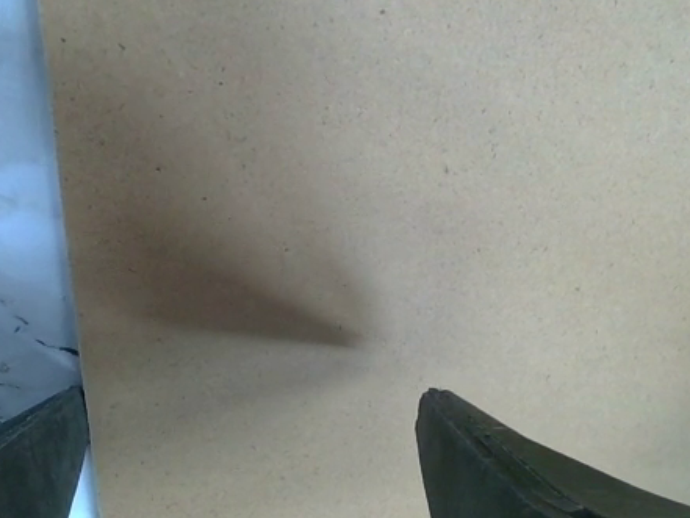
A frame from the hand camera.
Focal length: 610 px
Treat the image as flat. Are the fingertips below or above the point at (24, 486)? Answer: Above.
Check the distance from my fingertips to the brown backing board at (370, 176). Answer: 6.0 cm.
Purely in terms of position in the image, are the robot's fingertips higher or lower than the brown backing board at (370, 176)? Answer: Lower.
